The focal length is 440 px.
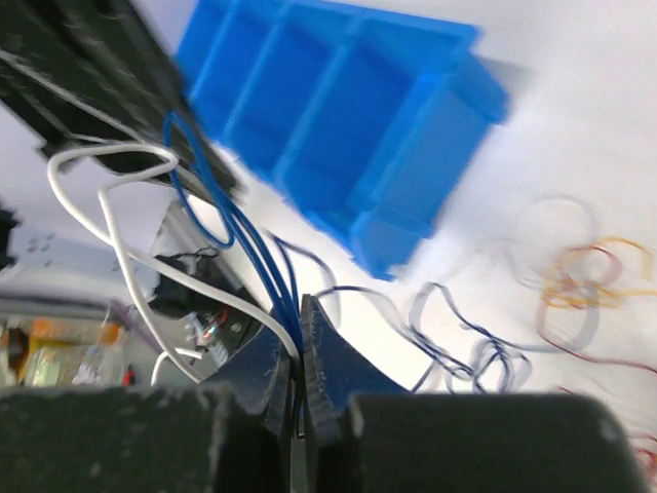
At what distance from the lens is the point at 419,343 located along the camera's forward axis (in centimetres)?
47.1

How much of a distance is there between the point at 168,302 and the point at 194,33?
481 millimetres

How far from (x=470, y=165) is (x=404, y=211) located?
9.3 centimetres

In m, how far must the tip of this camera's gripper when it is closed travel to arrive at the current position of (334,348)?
0.055

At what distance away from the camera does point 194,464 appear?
0.029 meters

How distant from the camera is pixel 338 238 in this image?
50.2cm

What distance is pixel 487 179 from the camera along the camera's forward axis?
0.457 metres

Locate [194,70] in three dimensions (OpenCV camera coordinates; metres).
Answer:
(-0.250, -0.328, 0.811)

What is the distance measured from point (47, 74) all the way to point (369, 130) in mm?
423

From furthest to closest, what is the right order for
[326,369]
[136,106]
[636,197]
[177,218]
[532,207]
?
[177,218], [532,207], [636,197], [136,106], [326,369]

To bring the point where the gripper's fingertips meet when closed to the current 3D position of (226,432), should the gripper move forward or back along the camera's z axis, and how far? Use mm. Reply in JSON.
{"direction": "back", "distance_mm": 115}

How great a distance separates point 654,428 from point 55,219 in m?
0.927

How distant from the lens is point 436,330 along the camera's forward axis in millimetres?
461

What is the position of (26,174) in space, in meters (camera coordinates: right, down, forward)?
(-0.542, -0.130, 0.759)

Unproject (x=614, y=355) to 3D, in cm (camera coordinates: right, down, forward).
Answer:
(22.2, 8.5, 35.5)

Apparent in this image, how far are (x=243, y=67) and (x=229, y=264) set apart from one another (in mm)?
326

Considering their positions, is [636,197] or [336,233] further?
[336,233]

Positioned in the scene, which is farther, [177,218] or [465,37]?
[177,218]

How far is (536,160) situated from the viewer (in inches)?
16.83

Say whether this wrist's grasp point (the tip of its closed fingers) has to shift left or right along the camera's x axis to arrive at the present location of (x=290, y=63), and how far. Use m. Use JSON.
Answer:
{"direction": "left", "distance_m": 0.043}

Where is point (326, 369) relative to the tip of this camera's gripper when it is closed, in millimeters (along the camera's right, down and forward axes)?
(10, 4, -65)

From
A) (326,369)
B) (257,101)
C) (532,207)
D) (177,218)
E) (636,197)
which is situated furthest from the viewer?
(177,218)

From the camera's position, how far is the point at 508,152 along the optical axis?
448mm

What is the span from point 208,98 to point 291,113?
6.65 inches

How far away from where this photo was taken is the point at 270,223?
68.8cm

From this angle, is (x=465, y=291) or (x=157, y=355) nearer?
(x=465, y=291)

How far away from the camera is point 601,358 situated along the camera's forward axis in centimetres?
36.0
